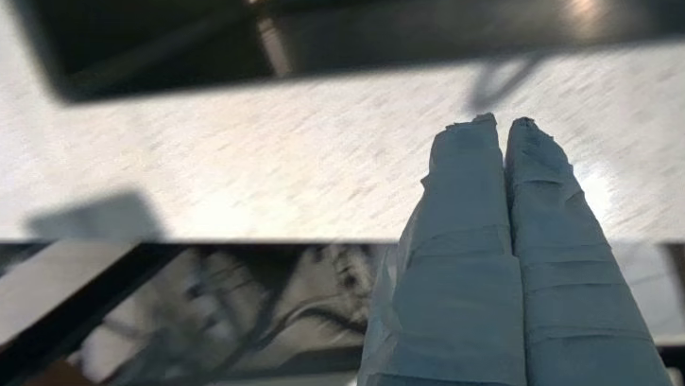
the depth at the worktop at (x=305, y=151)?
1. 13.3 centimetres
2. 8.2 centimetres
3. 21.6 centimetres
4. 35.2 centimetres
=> 4
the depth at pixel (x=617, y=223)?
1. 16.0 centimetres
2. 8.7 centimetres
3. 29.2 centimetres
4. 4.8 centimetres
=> 3
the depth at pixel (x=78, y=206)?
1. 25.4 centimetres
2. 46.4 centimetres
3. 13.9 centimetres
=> 2
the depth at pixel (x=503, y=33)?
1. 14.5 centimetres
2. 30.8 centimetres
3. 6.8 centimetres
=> 2
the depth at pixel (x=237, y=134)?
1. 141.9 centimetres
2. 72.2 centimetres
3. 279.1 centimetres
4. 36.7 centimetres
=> 4
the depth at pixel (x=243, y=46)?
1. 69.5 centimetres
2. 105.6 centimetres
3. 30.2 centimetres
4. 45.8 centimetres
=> 4
